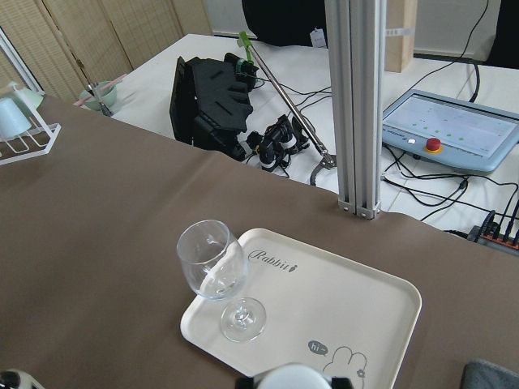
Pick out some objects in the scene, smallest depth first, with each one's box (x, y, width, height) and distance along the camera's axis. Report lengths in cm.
1. clear wine glass: [177, 220, 89, 122], 41.8 cm
2. white rectangular tray: [181, 229, 241, 160], 54.1 cm
3. black power strip: [467, 226, 52, 31], 64.9 cm
4. tablet with red button: [382, 89, 137, 85], 84.0 cm
5. light blue cup: [0, 98, 32, 41], 95.8 cm
6. white dish rack: [0, 84, 61, 81], 108.0 cm
7. green bowl: [79, 81, 38, 30], 134.0 cm

